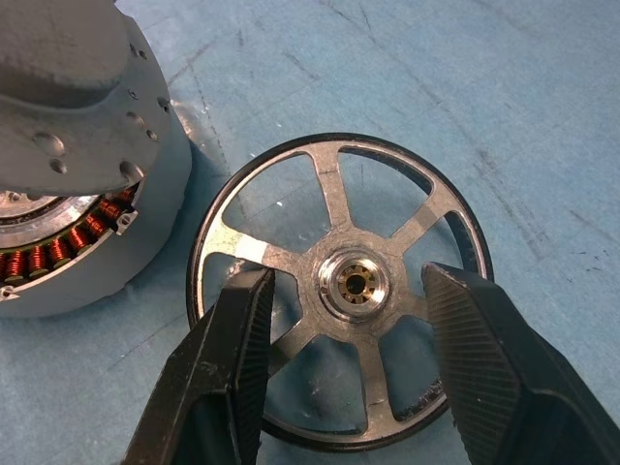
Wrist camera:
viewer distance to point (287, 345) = 100 mm
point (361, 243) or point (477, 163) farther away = point (477, 163)
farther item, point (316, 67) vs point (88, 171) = point (316, 67)
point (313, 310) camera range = 99 mm
